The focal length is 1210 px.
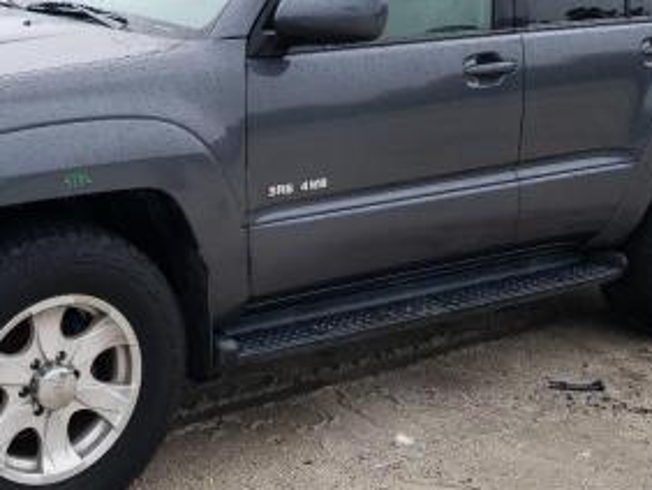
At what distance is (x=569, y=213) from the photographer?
438cm

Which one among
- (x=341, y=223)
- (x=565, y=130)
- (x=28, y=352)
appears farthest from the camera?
(x=565, y=130)

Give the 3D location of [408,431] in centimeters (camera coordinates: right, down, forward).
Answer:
(26, 60, 399)

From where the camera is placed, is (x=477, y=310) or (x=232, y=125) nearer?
(x=232, y=125)

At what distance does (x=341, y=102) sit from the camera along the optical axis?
355cm

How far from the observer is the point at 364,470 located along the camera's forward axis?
369cm

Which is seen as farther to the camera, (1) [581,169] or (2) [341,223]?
(1) [581,169]

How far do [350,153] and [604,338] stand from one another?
1.89m

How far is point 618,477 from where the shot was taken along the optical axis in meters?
3.78

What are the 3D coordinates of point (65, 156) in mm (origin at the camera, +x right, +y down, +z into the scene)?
(-653, -223, 2977)

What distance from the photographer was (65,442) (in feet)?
10.5

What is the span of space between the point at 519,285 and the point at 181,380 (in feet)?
4.63

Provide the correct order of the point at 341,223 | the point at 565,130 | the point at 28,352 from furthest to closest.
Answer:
1. the point at 565,130
2. the point at 341,223
3. the point at 28,352

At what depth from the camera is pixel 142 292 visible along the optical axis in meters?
3.17

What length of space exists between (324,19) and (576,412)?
176 centimetres

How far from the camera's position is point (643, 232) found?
15.7 ft

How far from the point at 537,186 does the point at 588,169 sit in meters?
0.28

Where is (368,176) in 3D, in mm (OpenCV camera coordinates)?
(127, -208, 3688)

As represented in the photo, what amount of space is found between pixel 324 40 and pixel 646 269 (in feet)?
6.56

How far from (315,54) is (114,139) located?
29.3 inches

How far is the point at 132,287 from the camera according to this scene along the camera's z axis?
124 inches

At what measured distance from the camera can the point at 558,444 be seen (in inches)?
157
